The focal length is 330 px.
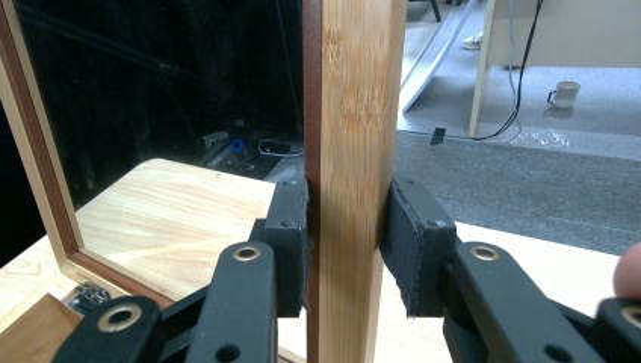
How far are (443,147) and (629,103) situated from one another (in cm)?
84.7

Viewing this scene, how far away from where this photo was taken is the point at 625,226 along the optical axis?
99.1cm

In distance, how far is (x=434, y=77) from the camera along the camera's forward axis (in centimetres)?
190.2

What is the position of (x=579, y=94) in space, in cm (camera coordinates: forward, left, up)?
(153.5, -122.4, 40.8)

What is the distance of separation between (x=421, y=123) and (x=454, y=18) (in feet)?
4.770

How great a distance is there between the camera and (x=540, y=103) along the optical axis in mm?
1529

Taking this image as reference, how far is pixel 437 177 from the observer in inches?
50.58

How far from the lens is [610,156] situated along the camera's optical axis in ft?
3.988

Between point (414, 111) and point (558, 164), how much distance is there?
2.206ft

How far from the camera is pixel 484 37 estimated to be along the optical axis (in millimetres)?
1175

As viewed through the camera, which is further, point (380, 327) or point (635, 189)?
point (635, 189)

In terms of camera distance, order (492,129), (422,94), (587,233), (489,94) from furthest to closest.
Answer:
(422,94) > (489,94) > (492,129) > (587,233)

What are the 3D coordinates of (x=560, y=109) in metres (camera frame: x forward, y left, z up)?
(1.474, -1.086, 0.323)

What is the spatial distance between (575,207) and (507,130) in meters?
0.470

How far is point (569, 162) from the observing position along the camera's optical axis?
122.7 centimetres

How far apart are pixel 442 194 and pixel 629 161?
681mm

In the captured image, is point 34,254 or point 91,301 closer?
point 91,301

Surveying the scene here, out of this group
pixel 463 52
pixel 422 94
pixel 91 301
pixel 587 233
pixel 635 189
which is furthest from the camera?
pixel 463 52

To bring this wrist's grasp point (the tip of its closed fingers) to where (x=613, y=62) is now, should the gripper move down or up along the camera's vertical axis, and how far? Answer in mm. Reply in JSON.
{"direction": "up", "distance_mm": 399}

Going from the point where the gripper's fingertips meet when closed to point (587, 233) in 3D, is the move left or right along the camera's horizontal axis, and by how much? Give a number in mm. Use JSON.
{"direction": "right", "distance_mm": 805}

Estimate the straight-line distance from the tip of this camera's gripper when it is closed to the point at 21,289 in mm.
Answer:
387

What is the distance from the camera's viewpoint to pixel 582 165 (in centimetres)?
120.3

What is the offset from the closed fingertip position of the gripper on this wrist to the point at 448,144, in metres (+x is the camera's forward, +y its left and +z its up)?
(1.314, -0.549, 0.166)

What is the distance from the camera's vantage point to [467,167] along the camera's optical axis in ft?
4.276

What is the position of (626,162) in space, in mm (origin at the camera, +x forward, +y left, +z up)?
(1182, -1111, 67)

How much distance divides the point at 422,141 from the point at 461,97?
16.77 inches

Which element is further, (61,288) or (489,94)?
(489,94)
